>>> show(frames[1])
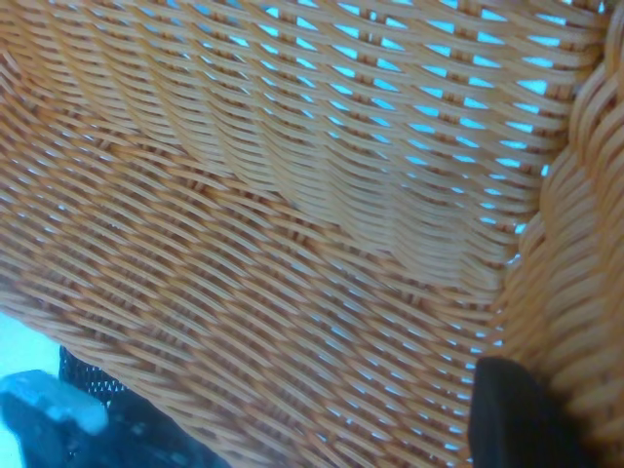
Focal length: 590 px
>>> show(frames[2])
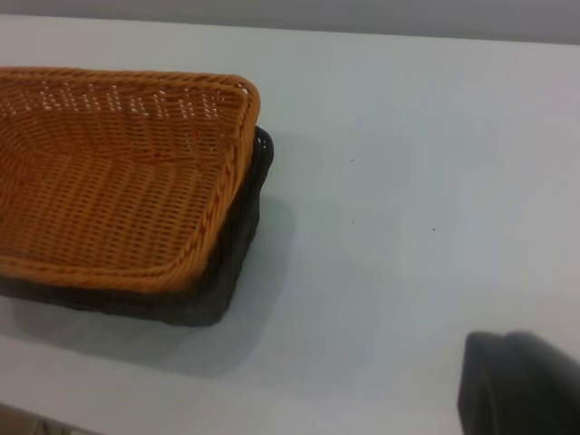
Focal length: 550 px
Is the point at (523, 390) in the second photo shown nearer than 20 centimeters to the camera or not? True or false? True.
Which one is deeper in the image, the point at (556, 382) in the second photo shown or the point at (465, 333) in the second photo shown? The point at (465, 333) in the second photo shown.
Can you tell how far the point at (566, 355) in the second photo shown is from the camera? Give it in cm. 38.0 centimeters.
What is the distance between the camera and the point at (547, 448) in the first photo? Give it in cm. 8.8 centimeters.
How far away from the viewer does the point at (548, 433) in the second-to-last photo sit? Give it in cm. 9.2 centimeters.
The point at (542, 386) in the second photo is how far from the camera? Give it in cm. 9.9 centimeters.
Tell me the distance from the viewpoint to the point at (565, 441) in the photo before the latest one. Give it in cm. 9.0 centimeters.
